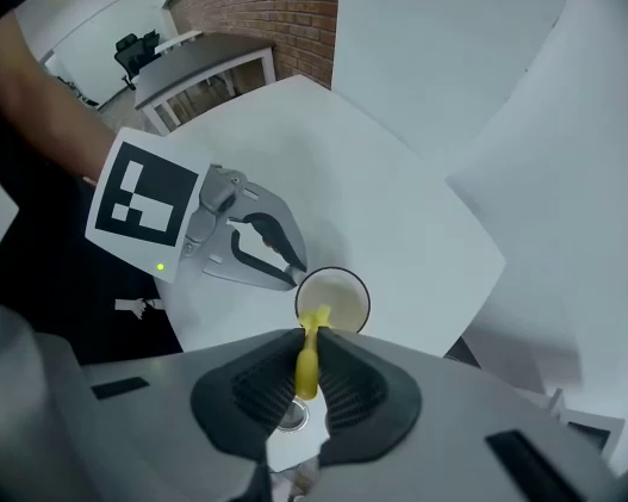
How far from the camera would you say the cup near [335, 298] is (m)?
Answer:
0.198 meters
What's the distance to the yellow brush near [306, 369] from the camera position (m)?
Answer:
0.099 meters
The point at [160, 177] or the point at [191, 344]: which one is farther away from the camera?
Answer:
The point at [191, 344]
